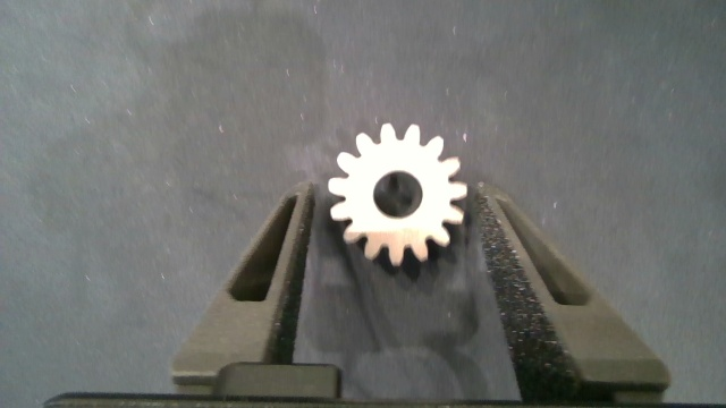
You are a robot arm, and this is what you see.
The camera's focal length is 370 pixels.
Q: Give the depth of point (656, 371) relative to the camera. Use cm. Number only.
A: 6.5
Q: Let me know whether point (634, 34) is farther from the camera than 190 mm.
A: no
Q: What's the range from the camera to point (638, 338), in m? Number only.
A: 0.070
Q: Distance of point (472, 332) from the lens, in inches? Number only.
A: 5.4
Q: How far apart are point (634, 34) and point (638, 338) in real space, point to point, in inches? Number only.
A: 4.9
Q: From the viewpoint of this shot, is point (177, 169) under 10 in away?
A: yes
